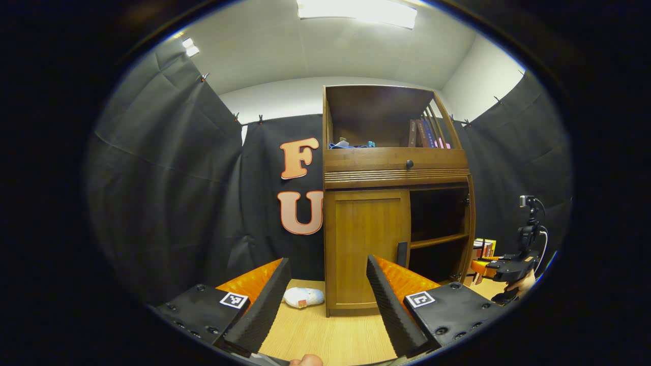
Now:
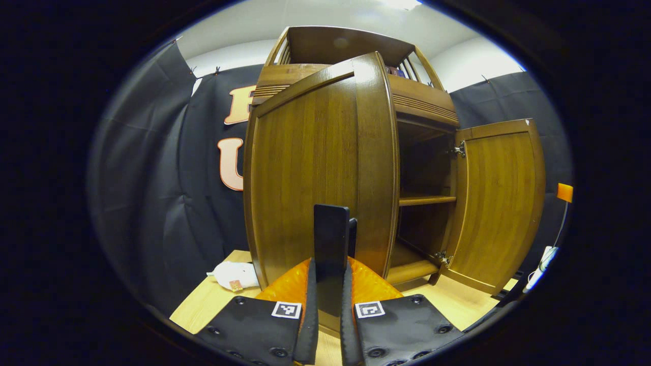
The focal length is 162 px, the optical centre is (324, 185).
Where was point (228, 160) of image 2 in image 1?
[288, 210]
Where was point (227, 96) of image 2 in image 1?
[278, 150]
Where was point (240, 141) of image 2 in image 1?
[298, 195]
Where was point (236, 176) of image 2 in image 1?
[296, 223]
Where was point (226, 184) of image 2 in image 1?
[287, 229]
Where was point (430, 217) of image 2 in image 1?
[451, 249]
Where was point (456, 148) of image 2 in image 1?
[467, 199]
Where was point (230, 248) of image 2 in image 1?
[287, 278]
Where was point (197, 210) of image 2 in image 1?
[259, 247]
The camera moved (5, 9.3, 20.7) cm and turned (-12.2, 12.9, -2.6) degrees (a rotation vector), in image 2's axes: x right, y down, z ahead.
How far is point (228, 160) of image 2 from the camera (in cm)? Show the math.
In image 1: (288, 210)
Lens distortion: too large to triangulate
Depth by eye ≈ 74.7 cm
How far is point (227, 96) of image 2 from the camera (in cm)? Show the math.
In image 1: (278, 150)
Lens distortion: too large to triangulate
Depth by eye ≈ 72.2 cm
